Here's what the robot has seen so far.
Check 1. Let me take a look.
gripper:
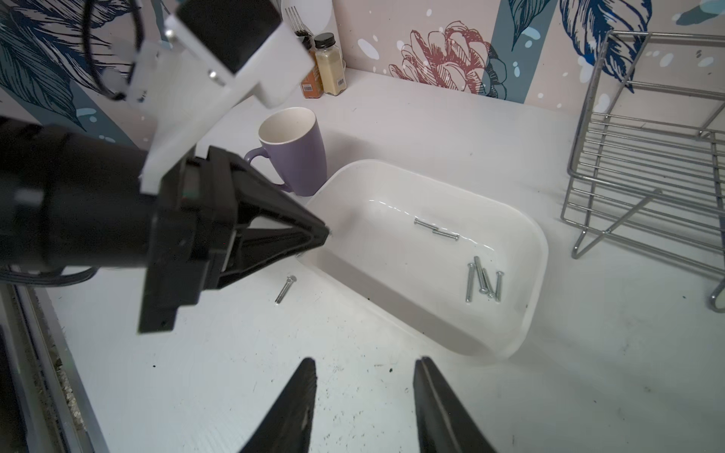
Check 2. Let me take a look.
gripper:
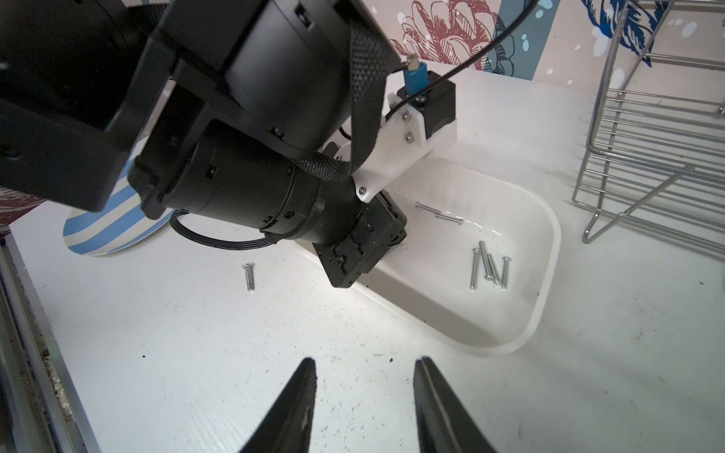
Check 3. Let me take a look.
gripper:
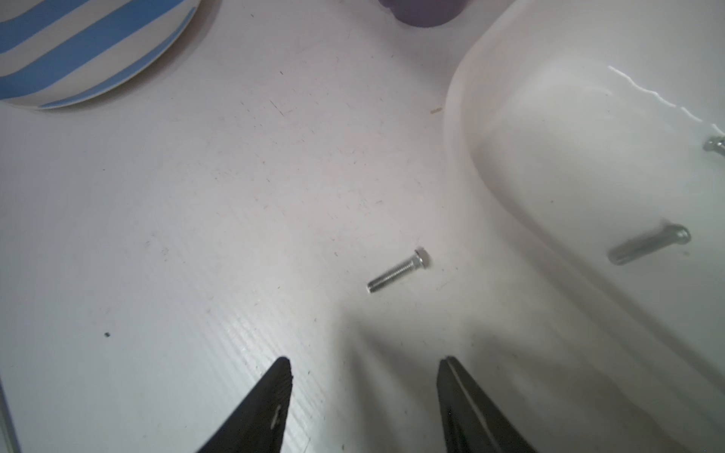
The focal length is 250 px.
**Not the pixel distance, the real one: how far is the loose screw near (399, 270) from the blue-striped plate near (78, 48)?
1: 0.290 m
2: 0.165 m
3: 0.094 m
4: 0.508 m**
1

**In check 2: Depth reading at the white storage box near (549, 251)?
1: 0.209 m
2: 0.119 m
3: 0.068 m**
1

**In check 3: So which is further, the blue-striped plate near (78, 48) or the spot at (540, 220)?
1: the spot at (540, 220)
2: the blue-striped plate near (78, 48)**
2

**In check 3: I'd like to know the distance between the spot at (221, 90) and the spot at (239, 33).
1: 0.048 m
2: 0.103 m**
1

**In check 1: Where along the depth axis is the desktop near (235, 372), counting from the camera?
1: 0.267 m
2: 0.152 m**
1

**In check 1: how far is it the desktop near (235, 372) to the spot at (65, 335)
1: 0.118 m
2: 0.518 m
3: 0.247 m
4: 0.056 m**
3

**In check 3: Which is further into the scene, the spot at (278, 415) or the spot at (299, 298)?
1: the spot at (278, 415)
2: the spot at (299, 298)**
2

